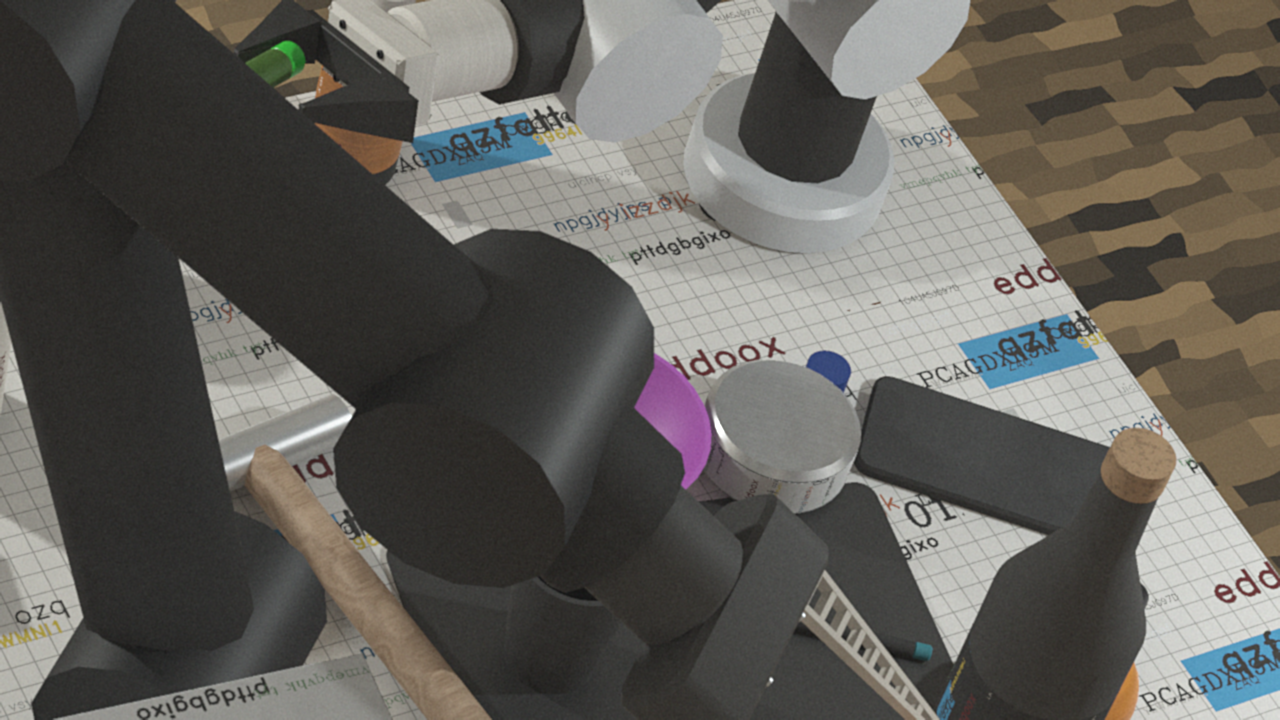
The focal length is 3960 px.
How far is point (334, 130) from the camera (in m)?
2.16
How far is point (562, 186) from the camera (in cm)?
223.0
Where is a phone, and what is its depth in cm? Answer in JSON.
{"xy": [975, 456], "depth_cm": 215.1}
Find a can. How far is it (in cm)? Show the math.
Location: (780, 434)
Edge pixels: (709, 419), (856, 452)
Apparent span = √((856 - 709)² + (452 - 419)²) = 151 px
Real span ≈ 8.0 cm
Depth = focal length × real span / apparent span = 3960 × 8.0 / 151 = 209.8 cm
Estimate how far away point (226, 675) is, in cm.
171.1
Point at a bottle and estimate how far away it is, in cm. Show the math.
Location: (1066, 604)
Edge pixels: (1009, 558), (1146, 621)
Apparent span = √((1146 - 1009)² + (621 - 558)²) = 151 px
Real span ≈ 7.0 cm
Depth = focal length × real span / apparent span = 3960 × 7.0 / 151 = 183.6 cm
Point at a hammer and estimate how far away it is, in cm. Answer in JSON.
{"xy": [335, 555], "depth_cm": 198.4}
